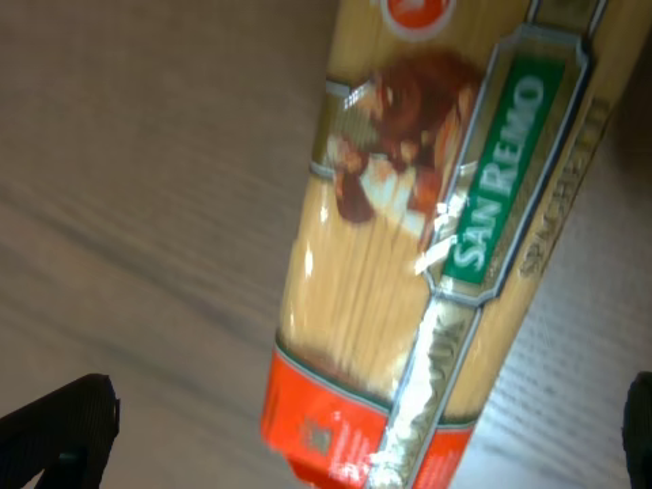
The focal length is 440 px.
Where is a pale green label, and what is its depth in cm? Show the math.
Position in the image: (533, 82)
Edge pixels: (468, 281), (539, 57)
Apparent size = sqrt((539 - 468)^2 + (281 - 57)^2) = 235 px
Actual size ≈ 6.6 cm
Depth = focal length * actual size / apparent size = 440 * 6.6 / 235 = 12.4 cm
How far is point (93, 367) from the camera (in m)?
0.27
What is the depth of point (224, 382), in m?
0.23
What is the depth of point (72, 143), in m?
0.22
